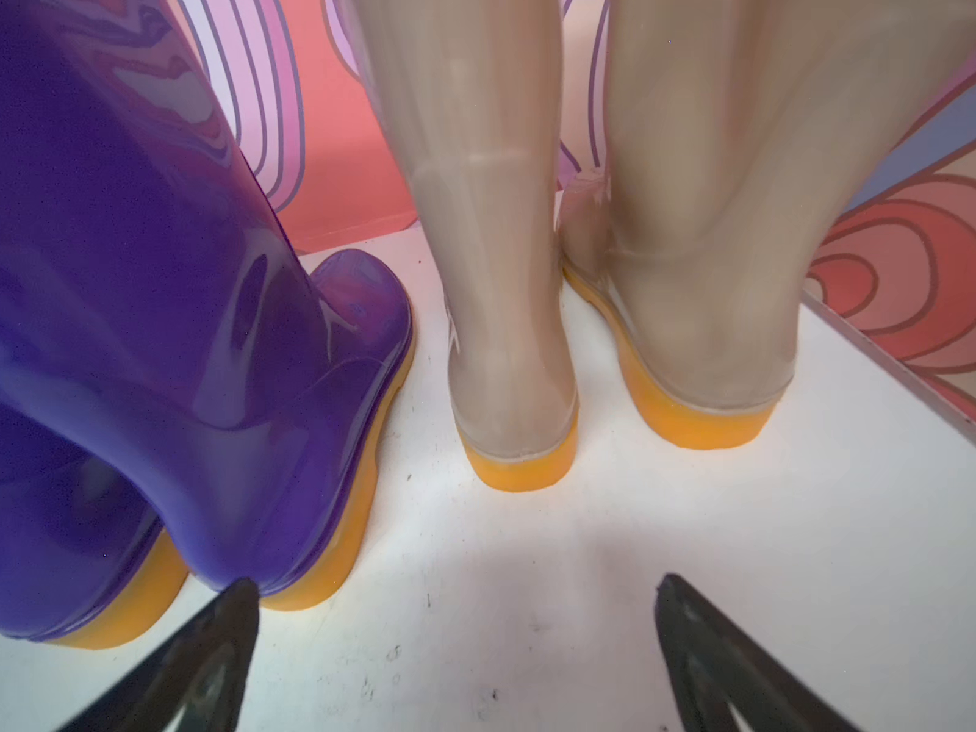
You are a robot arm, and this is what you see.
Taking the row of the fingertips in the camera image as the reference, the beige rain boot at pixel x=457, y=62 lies above it.
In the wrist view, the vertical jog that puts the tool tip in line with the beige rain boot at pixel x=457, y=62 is 4.0 inches up.
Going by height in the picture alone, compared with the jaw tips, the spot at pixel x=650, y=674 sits lower.
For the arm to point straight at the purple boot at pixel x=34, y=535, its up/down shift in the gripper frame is 1.2 inches down.
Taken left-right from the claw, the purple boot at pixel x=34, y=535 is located 6.2 inches left.
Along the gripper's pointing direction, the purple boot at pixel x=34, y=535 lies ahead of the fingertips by 1.7 inches.
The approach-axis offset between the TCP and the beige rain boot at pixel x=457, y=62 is 1.3 inches.
